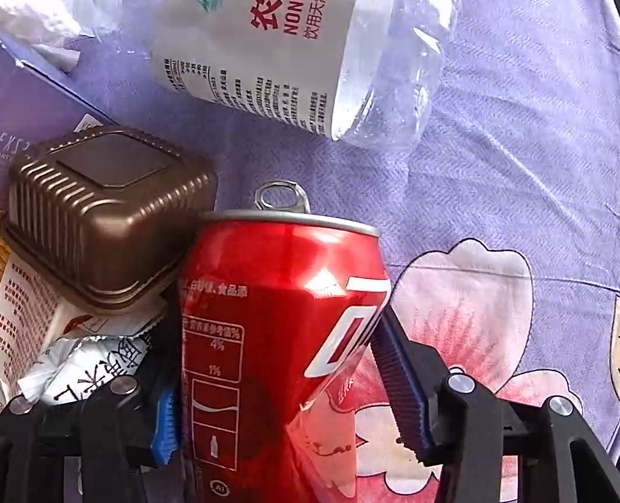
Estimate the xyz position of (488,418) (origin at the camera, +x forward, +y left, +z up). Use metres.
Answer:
(0.062, -0.036, -0.034)

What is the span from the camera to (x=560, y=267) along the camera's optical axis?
0.136m

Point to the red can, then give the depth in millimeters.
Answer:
(278,368), 76 millimeters

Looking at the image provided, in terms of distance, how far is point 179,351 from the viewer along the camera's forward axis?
0.287 ft

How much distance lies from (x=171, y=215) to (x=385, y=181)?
0.273 feet

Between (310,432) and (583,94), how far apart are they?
0.196 meters

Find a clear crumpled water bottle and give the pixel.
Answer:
[289, 41]

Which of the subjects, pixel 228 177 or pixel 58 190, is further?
pixel 228 177

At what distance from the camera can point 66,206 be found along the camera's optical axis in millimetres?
82

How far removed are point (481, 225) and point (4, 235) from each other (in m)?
0.182

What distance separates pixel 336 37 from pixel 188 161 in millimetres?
66

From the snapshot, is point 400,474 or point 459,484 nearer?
point 459,484

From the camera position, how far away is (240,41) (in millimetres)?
94

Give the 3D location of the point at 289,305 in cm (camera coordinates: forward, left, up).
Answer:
(7.7, 0.4, -1.2)

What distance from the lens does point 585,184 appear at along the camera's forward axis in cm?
13.5

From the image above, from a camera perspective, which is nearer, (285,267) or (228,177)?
(285,267)

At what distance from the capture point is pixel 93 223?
82mm

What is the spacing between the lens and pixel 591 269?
0.442 ft

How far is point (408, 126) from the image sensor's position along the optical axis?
135mm
